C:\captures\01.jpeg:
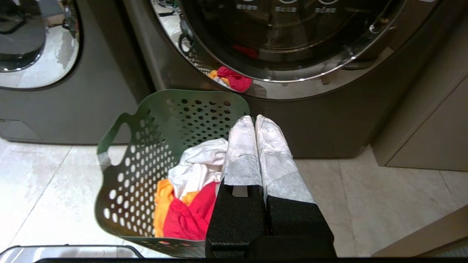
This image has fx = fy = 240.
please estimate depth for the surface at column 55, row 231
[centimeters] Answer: approx. 68.7 centimeters
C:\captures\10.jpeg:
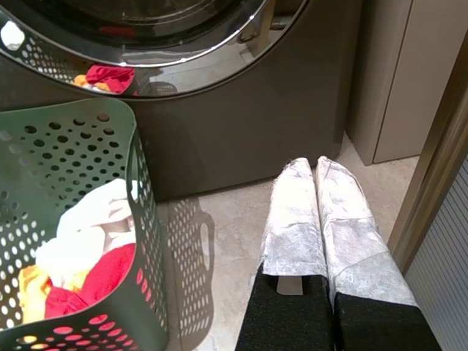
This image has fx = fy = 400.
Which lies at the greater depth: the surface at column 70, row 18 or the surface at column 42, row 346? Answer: the surface at column 70, row 18
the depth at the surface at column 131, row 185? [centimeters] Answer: approx. 54.9 centimeters
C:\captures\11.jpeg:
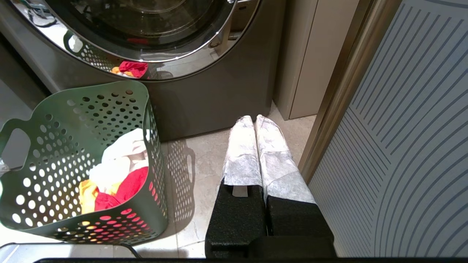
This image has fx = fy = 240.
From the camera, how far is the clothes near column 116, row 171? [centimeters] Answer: approx. 67.5 centimeters
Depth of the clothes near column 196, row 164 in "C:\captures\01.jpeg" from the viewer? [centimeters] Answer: approx. 71.0 centimeters
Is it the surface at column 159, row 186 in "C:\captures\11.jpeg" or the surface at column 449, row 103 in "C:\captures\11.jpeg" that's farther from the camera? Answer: the surface at column 159, row 186 in "C:\captures\11.jpeg"
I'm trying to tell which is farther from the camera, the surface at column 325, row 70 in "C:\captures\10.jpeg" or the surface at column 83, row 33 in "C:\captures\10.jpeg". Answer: the surface at column 325, row 70 in "C:\captures\10.jpeg"
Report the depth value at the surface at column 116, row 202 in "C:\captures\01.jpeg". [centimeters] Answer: approx. 48.1 centimeters
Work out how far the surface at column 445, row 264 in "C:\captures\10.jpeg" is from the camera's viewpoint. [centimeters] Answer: approx. 47.9 centimeters
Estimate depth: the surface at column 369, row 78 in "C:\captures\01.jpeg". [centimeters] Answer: approx. 52.9 centimeters
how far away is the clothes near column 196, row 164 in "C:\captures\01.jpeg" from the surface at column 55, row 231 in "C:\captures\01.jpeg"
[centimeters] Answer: approx. 46.3 centimeters
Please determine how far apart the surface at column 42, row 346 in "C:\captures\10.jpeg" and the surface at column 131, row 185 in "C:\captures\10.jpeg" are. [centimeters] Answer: approx. 21.6 centimeters
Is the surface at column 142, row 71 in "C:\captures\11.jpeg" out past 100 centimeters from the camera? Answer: no
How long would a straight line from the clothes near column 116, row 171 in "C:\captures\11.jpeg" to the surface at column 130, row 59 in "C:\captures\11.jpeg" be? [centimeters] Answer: approx. 32.5 centimeters
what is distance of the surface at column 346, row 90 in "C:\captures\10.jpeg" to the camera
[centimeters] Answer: approx. 76.1 centimeters
